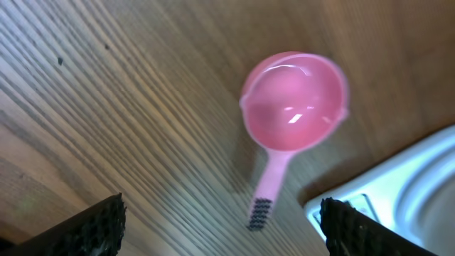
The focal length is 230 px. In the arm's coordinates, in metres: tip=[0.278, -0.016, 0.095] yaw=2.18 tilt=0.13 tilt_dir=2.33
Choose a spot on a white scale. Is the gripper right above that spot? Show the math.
White scale: pixel (402, 193)
Where the gripper would land: (210, 115)
Offset right in the image: about 0.185 m
Offset up in the image: about -0.080 m
Image right, in the arm's axes = (cos(yaw), sin(yaw)) = (cos(2.18), sin(2.18)) = (-0.572, 0.820)
Image up, in the arm's axes = (-sin(yaw), cos(yaw)) = (-0.820, -0.572)
Move = offset right * image right + offset up * image up = 0.185 * (-0.572, 0.820) + (-0.080) * (-0.820, -0.572) = (-0.040, 0.197) m
Goal = tip + move = (0.278, -0.016) + (-0.040, 0.197) = (0.238, 0.181) m
Distance to move = sqrt((-0.040)^2 + 0.197^2) = 0.201 m
Lined up (within 0.02 m)? 0.201 >= 0.02, so no
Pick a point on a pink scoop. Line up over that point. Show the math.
Pink scoop: pixel (294, 92)
Where the gripper would land: (210, 115)
Offset right in the image: about 0.068 m
Offset up in the image: about 0.019 m
Image right, in the arm's axes = (cos(yaw), sin(yaw)) = (cos(2.18), sin(2.18)) = (-0.572, 0.820)
Image up, in the arm's axes = (-sin(yaw), cos(yaw)) = (-0.820, -0.572)
Move = offset right * image right + offset up * image up = 0.068 * (-0.572, 0.820) + 0.019 * (-0.820, -0.572) = (-0.054, 0.045) m
Goal = tip + move = (0.278, -0.016) + (-0.054, 0.045) = (0.224, 0.029) m
Distance to move = sqrt((-0.054)^2 + 0.045^2) = 0.070 m
Lined up to begin with (within 0.02 m)? 0.070 >= 0.02, so no
